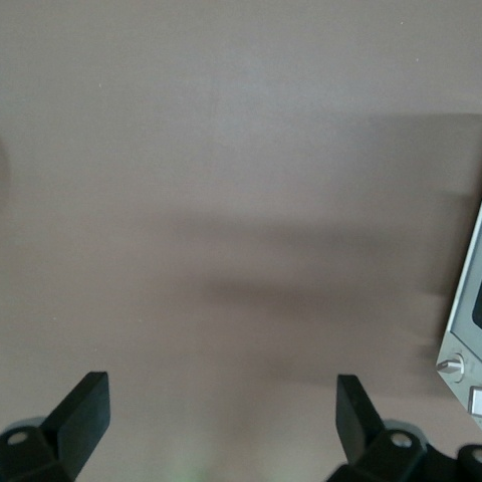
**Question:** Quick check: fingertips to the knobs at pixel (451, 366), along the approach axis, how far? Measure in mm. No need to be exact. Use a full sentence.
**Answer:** The along-axis distance from the fingertips to the knobs at pixel (451, 366) works out to 322 mm.

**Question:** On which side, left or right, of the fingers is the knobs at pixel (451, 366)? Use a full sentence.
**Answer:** To center on the knobs at pixel (451, 366), the arm must translate right.

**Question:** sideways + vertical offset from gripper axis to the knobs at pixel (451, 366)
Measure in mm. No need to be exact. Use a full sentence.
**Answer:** To line the gripper up with the knobs at pixel (451, 366) in its own frame, it should move 260 mm to the right and 148 mm down.

